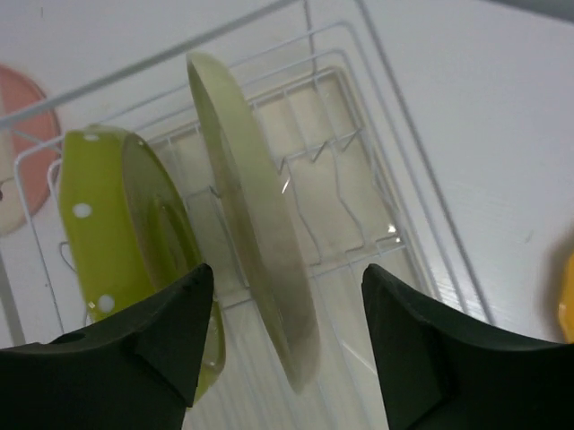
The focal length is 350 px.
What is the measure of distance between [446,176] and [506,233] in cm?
7.9

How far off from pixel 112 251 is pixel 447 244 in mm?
291

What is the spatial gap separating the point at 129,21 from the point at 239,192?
38.9 cm

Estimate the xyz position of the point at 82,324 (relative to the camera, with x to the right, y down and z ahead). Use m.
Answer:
(-0.224, 0.115, 0.383)

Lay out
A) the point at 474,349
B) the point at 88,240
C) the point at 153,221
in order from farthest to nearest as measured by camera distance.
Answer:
the point at 153,221
the point at 88,240
the point at 474,349

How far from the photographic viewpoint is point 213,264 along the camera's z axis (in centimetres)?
36.3

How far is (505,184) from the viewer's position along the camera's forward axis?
0.338 m

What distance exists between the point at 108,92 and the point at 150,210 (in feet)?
0.902

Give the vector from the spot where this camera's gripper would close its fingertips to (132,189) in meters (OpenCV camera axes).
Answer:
(-0.078, -0.039, 0.032)

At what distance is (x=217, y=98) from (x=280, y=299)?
83 mm

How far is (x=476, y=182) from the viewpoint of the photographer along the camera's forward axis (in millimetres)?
341

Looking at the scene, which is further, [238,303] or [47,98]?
[47,98]

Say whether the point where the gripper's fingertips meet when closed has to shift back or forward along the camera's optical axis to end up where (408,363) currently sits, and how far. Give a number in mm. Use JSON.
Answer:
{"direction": "back", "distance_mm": 59}

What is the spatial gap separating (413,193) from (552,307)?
0.167 m

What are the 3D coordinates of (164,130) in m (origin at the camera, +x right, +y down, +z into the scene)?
(-0.138, -0.100, 0.392)

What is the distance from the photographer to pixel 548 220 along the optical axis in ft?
1.086

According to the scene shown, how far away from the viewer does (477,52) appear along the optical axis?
0.363m

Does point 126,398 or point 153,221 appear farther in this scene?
point 153,221

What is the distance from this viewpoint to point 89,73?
0.403m

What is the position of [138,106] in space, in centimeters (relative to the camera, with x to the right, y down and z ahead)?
(-16.8, -12.8, 39.3)

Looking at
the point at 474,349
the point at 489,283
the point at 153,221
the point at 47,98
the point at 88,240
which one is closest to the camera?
the point at 474,349

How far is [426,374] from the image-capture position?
78 mm

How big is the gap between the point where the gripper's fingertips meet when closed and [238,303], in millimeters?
216

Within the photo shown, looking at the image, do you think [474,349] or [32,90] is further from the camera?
[32,90]

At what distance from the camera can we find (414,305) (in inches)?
3.70

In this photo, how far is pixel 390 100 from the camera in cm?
36.0

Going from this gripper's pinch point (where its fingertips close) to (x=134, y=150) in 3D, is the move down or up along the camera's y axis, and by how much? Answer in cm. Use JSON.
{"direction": "up", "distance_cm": 6.4}
